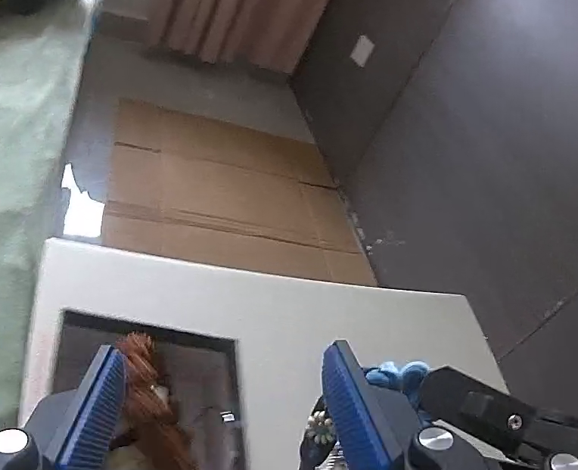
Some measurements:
The range from the camera to the point at <386, 20> is 4 ft.
The scene depth at the point at <209, 68> is 6 ft.
Seen from the camera, the point at <402, 169> lies at a depth of 4 ft.
The distance between the lens and the point at <253, 62> is 6 ft.
Looking through the camera, the point at <353, 18> is about 5 ft away.
Between the point at <376, 350> and the point at <178, 345>, the more distant from the lens is the point at <376, 350>.
